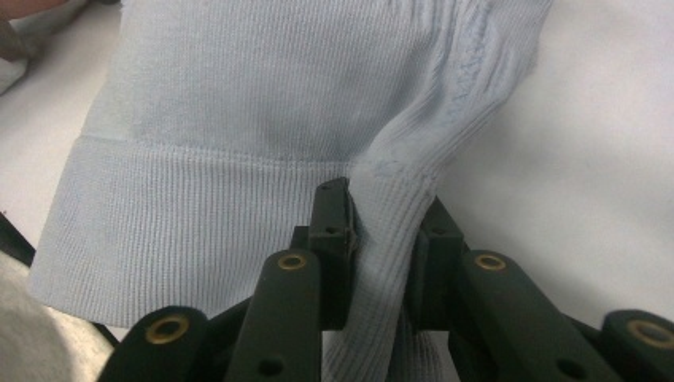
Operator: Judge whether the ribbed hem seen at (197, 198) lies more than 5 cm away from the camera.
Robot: yep
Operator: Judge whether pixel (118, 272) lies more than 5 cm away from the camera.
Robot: yep
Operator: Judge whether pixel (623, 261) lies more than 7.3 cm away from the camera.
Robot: yep
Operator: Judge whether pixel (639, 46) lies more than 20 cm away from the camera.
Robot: nope
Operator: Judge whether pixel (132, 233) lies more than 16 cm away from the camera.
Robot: nope
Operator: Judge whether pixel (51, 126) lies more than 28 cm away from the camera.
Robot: nope
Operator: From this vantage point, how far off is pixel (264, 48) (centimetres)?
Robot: around 10.4 cm
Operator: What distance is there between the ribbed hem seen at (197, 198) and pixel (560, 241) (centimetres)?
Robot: around 11.4 cm
